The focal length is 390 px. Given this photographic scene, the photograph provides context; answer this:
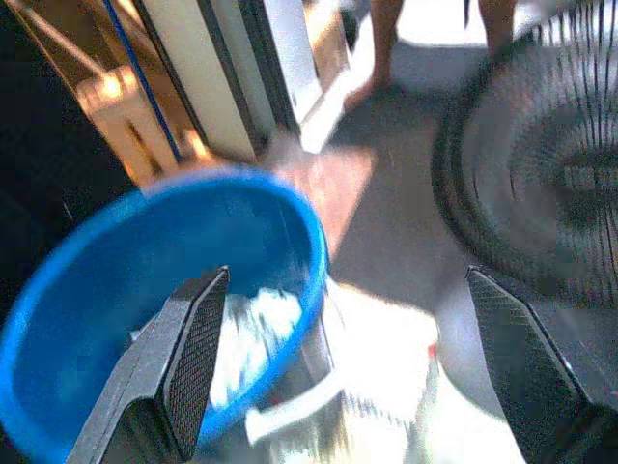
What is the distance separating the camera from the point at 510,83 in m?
0.373

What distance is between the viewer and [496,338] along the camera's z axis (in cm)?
9.4

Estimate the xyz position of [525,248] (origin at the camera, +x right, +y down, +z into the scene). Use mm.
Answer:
(247, 27, 448)

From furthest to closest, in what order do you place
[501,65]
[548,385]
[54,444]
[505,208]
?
1. [505,208]
2. [501,65]
3. [54,444]
4. [548,385]

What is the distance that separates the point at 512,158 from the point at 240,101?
81.2 cm

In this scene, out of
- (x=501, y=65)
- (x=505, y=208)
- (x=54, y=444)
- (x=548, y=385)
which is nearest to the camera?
(x=548, y=385)

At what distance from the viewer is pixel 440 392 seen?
0.678m

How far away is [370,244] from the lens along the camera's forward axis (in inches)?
37.98

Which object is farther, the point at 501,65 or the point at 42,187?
the point at 42,187

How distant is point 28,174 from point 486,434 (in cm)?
72.6

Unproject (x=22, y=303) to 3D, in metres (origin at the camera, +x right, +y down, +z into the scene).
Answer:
(-0.275, 0.075, 0.375)

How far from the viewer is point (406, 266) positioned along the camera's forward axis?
90.1 centimetres

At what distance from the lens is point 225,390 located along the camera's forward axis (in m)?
0.433

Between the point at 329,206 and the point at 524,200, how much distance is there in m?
0.677

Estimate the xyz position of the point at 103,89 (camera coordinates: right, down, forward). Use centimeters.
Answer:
(-65.0, -42.9, 123.6)

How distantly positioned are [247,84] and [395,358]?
870 millimetres

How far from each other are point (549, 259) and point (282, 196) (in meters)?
0.307

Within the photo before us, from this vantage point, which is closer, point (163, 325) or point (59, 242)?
point (163, 325)

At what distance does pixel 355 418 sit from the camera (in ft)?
1.595

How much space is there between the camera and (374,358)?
54.1cm

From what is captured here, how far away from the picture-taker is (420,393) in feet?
1.627

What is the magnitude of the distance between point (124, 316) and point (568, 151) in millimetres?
517

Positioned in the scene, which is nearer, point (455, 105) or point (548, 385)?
point (548, 385)
